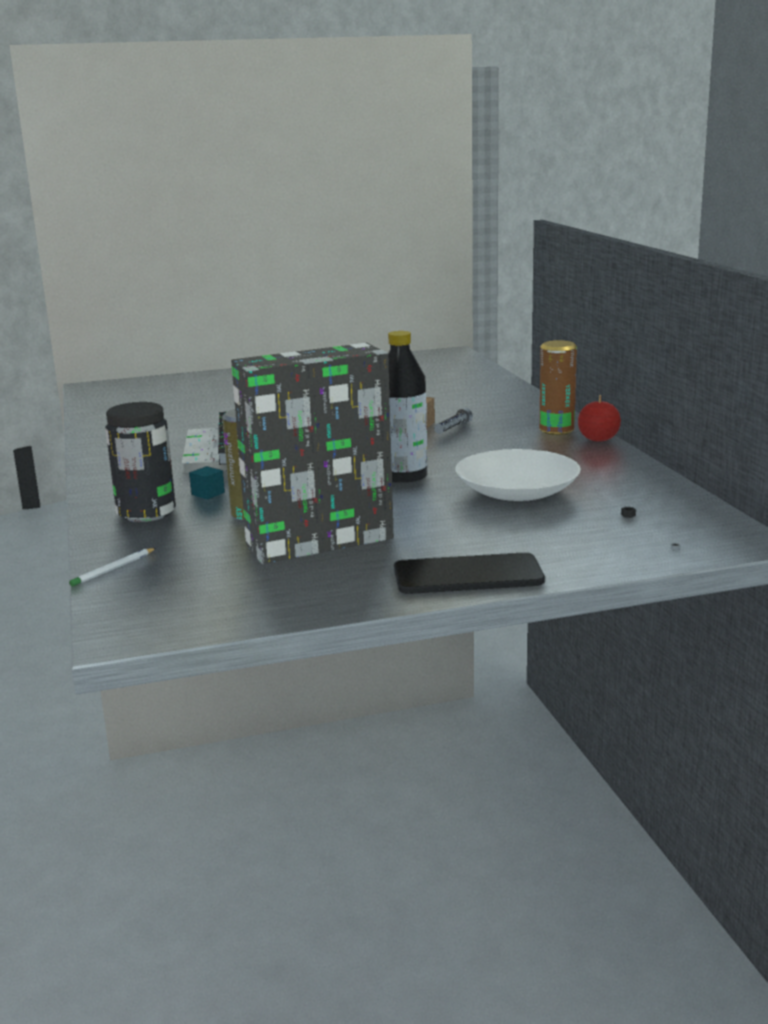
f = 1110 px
The bowl near (517, 473) — depth?
A: 0.71 m B: 1.50 m
Answer:
B
What depth would a depth sensor at the camera report for the bottle near (406, 411)?
A: 1.00 m B: 1.46 m
Answer:
B
distance from camera to point (613, 102)?
A: 49.00 m B: 10.50 m C: 22.68 m D: 4.86 m
Answer:
D
